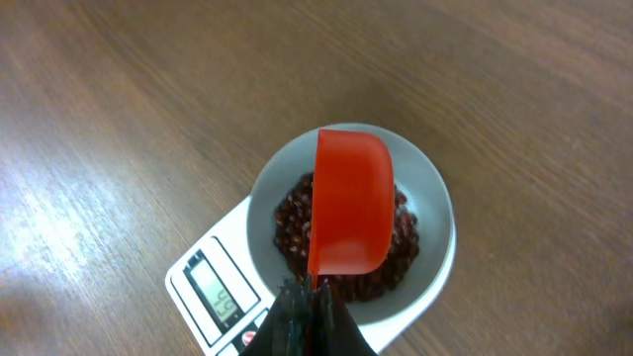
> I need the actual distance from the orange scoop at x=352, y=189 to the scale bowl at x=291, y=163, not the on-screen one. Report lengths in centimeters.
11.9
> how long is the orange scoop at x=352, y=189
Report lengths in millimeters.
51
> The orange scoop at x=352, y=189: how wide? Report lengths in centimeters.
2.8
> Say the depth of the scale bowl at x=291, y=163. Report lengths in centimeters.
22.2
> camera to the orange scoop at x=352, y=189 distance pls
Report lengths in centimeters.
10.7
